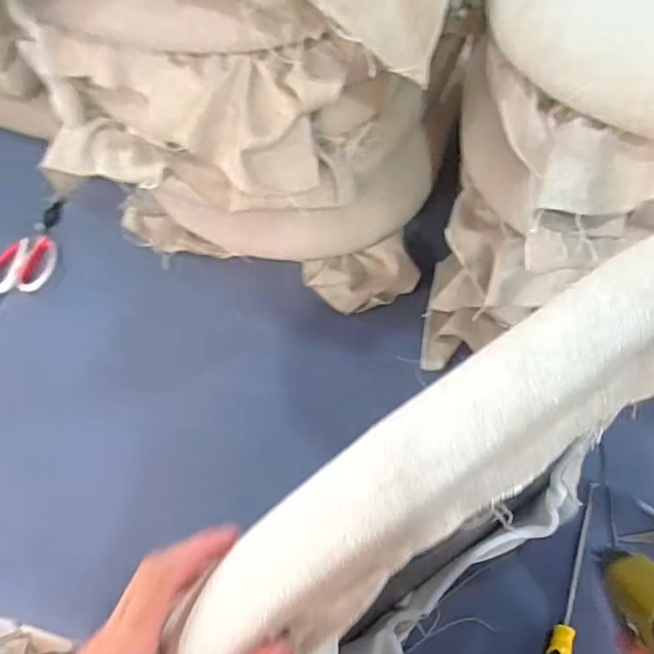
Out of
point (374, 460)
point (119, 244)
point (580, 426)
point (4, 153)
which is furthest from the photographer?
point (4, 153)

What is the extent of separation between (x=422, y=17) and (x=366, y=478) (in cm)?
48.9

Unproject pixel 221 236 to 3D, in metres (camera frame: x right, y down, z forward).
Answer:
(-0.138, -0.111, 0.906)

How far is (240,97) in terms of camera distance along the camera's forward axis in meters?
0.664

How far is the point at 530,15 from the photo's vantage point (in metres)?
0.551

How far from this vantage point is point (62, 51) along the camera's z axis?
73.1 centimetres

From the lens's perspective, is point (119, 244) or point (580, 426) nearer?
point (580, 426)

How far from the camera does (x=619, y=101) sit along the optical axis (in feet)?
1.638

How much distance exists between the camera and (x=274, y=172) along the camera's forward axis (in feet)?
2.272

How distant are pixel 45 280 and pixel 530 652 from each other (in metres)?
0.794

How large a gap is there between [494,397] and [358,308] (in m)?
0.556

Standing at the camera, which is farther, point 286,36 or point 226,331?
point 226,331

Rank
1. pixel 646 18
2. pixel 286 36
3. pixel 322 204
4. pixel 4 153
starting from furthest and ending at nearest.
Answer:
1. pixel 4 153
2. pixel 322 204
3. pixel 286 36
4. pixel 646 18

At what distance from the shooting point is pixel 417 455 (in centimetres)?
27.5

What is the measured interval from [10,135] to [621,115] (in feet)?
3.132

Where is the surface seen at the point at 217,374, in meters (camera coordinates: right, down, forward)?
(-0.145, 0.077, 0.851)

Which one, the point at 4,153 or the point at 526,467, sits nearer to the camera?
the point at 526,467

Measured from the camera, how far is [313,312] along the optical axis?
86.2 centimetres

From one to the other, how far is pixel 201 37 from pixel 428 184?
37.8cm

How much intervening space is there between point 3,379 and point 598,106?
0.747 m

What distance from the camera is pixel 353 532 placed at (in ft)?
0.861

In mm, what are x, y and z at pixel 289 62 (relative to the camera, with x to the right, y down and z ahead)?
(-27, -240, 650)

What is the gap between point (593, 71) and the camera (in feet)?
1.653
